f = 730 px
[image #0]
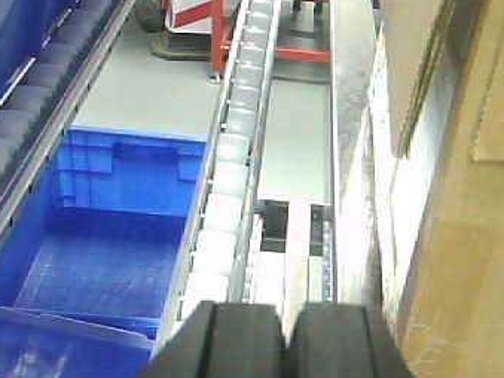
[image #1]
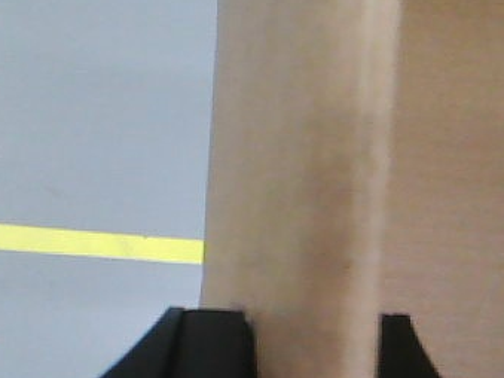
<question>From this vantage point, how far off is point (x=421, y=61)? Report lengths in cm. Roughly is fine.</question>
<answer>33 cm</answer>
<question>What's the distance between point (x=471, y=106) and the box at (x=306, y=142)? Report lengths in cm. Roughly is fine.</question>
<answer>27 cm</answer>
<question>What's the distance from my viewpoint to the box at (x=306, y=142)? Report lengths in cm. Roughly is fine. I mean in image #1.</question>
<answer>9 cm</answer>
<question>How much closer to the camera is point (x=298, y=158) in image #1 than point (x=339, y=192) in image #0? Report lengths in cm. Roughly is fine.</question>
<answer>28 cm</answer>
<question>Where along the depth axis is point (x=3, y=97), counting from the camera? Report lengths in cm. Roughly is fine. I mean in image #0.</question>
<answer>53 cm</answer>
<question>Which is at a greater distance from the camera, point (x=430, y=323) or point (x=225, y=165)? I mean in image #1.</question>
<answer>Point (x=430, y=323)</answer>
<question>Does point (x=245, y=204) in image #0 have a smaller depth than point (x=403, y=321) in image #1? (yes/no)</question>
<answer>No</answer>
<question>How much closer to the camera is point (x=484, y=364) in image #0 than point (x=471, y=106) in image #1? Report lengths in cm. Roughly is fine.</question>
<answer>7 cm</answer>
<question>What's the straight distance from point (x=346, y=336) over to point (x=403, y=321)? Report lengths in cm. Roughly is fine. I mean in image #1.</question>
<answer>4 cm</answer>
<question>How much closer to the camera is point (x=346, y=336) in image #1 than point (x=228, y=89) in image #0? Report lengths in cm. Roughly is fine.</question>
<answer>54 cm</answer>
